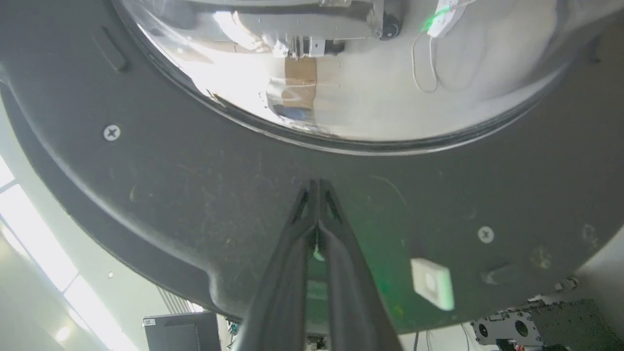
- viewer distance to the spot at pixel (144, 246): 4in
